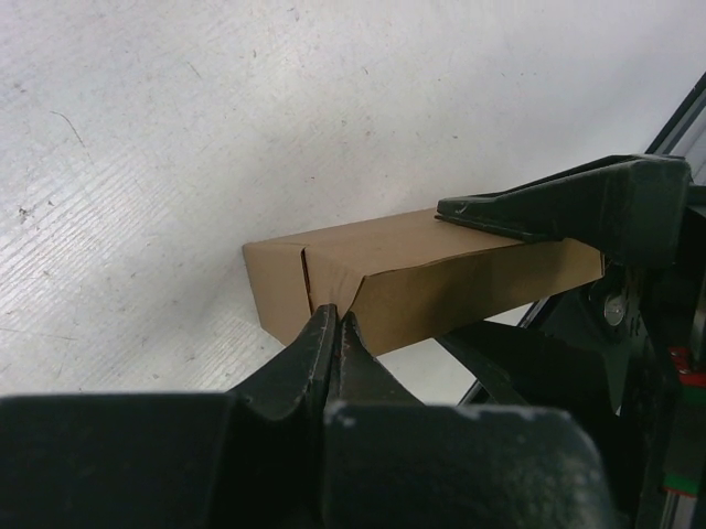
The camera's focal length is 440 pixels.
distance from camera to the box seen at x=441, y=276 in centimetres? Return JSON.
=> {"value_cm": 17.3}
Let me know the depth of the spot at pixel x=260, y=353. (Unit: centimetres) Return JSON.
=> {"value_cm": 25.2}
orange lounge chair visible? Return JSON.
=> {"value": false}
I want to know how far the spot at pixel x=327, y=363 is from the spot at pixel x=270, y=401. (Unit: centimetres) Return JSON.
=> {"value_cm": 2.5}
